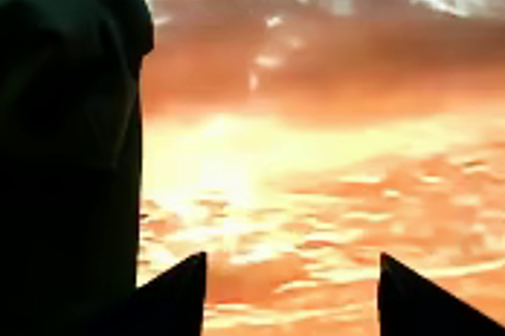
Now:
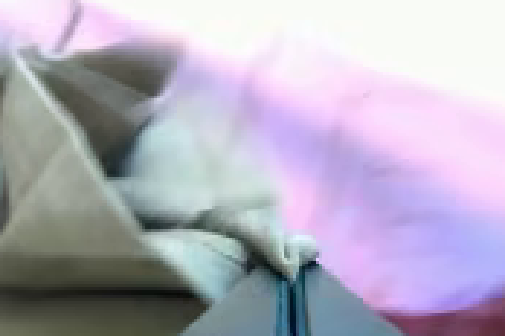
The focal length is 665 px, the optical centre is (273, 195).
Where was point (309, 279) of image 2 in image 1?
on the gripper
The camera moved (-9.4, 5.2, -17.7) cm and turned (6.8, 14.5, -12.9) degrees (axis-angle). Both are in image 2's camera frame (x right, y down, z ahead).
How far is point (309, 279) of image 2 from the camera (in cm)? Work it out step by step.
Same point in image 1: it moves with the camera, so can't triangulate
Depth by eye: about 14.8 cm
